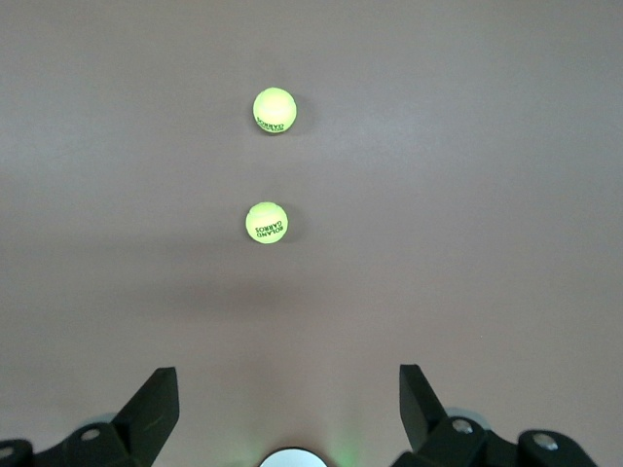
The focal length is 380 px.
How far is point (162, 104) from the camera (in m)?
0.621
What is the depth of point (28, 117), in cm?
62.5
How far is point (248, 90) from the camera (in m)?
0.617
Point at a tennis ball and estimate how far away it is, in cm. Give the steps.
Position in the image: (274, 106)
Edge pixels: (274, 88), (274, 132)
Apparent span = 132 − 88 = 44 px
Actual span ≈ 6.6 cm
Depth = focal length × actual span / apparent span = 380 × 6.6 / 44 = 57.0 cm
